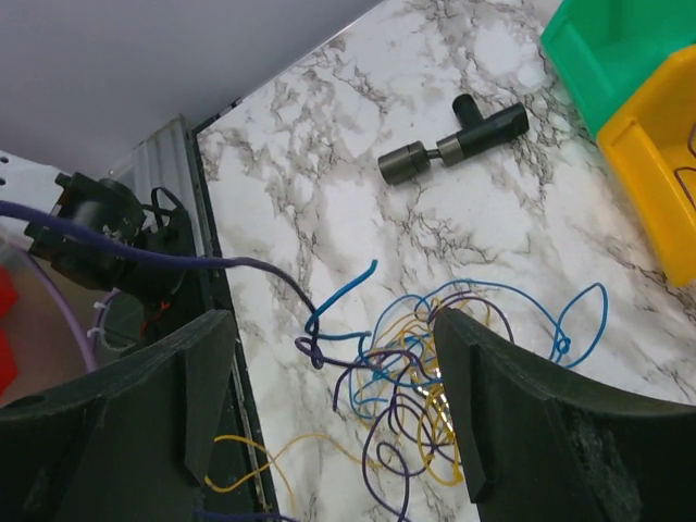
Q: What's the camera's distance to the spot at pixel 516,314? Measure in inches.
A: The spot at pixel 516,314 has a depth from the camera of 11.8in.
Q: How long would a straight line from the spot at pixel 372,237 to the spot at pixel 62,198 be? Measure in inches.
A: The straight-line distance between the spot at pixel 372,237 and the spot at pixel 62,198 is 10.1in.
Q: Which of these is closer to the viewer: the spot at pixel 320,126 or the spot at pixel 62,198?
A: Of the spot at pixel 320,126 and the spot at pixel 62,198, nearest the camera position is the spot at pixel 62,198.
Q: Checking: how far is the spot at pixel 675,350 from my camera right now? Measure in inches.
A: The spot at pixel 675,350 appears at a camera distance of 9.8in.
Q: the depth at the spot at pixel 257,234? Measure in inches.
A: The spot at pixel 257,234 appears at a camera distance of 17.7in.
Q: Is the spot at pixel 512,439 farther from the camera than the spot at pixel 372,237? (yes/no)
A: no
Q: I'm wondering how far the spot at pixel 675,350 is from the spot at pixel 257,234. Measure in inches.
A: Between the spot at pixel 257,234 and the spot at pixel 675,350, the distance is 14.2in.
